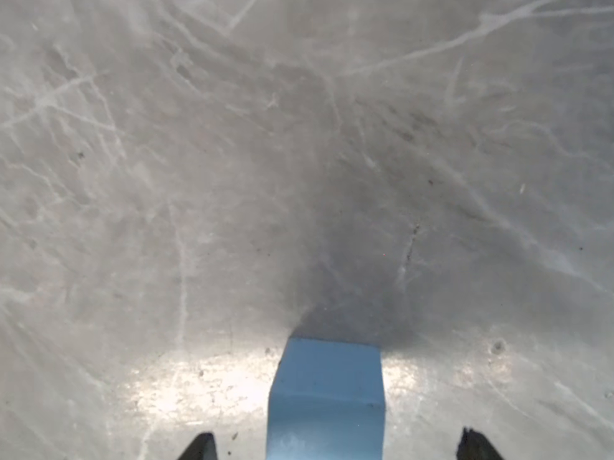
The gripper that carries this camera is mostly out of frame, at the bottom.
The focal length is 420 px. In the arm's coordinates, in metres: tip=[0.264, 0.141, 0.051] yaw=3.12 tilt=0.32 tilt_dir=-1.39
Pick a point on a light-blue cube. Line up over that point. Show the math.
Light-blue cube: pixel (329, 422)
Spot straight below the gripper: (337, 427)
Error right in the image ≈ -0.002 m
Error up in the image ≈ 0.001 m
Image right, in the arm's axes = (cos(yaw), sin(yaw)) = (cos(3.12), sin(3.12)) = (-1.000, 0.022)
Image up, in the arm's axes = (-sin(yaw), cos(yaw)) = (-0.022, -1.000)
Move = error right * image right + error up * image up = -0.002 * (-1.000, 0.022) + 0.001 * (-0.022, -1.000) = (0.002, -0.001) m
Goal = tip + move = (0.264, 0.141) + (0.002, -0.001) = (0.266, 0.140) m
Distance to move = sqrt(0.002^2 + (-0.001)^2) = 0.002 m
Already lined up (within 0.02 m)? 0.002 < 0.02, so yes
